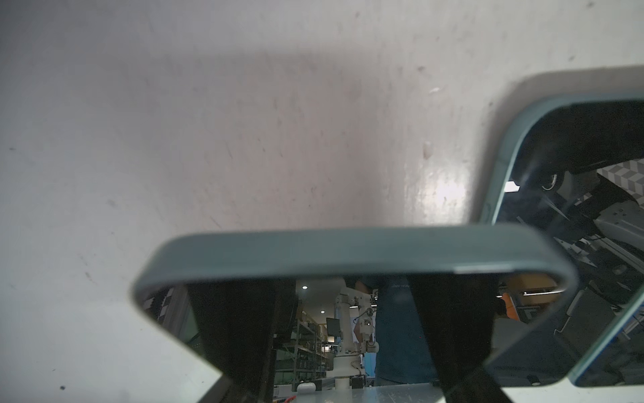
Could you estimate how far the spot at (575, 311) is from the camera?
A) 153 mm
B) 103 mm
B
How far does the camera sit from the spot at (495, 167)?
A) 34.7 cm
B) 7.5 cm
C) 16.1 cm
B
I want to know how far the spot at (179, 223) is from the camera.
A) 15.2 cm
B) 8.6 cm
B
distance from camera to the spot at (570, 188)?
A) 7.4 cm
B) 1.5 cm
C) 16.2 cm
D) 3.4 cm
A
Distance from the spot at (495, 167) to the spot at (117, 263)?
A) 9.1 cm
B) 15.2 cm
B
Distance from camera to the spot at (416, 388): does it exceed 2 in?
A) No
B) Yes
B
